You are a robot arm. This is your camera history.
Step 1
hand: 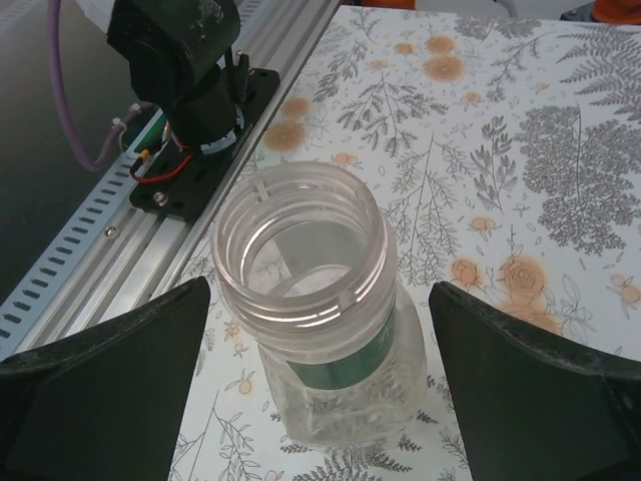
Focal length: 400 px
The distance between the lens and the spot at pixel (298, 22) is 488 millimetres.
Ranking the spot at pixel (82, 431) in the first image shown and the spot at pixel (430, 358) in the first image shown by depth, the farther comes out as the spot at pixel (430, 358) in the first image shown.
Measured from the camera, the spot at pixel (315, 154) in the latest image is 365 millimetres away.
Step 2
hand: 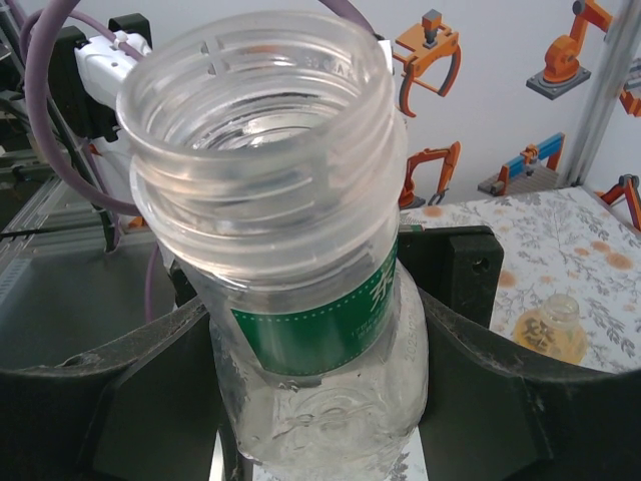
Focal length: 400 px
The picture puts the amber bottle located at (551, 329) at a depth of 357 millimetres.
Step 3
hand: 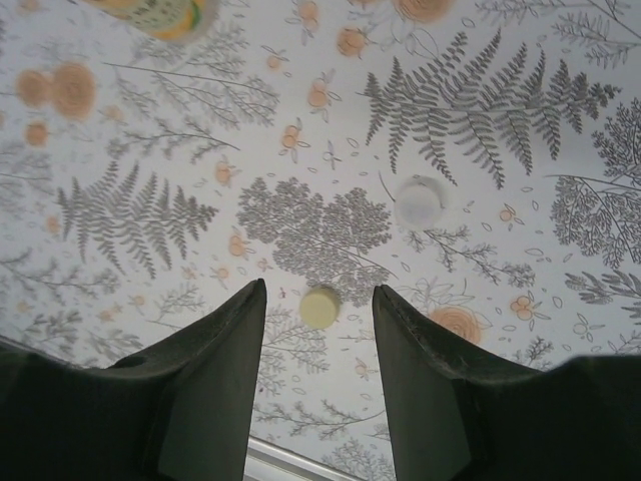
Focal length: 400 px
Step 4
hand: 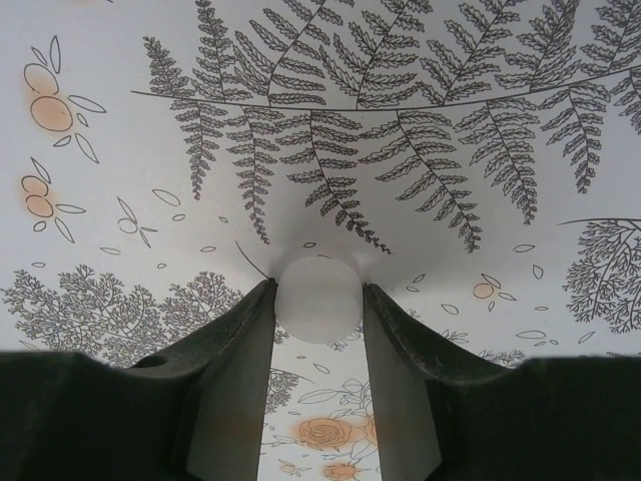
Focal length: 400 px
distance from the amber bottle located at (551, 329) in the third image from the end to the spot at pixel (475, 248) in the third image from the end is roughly 252 millimetres
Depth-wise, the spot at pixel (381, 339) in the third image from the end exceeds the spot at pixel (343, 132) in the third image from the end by 29 millimetres.
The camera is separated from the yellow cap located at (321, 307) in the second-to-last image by 299 millimetres.
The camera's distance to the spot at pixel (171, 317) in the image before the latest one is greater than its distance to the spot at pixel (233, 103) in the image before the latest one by 46 millimetres.
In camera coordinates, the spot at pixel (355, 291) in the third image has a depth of 303 millimetres.
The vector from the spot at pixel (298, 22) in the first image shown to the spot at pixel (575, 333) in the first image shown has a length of 449 millimetres.
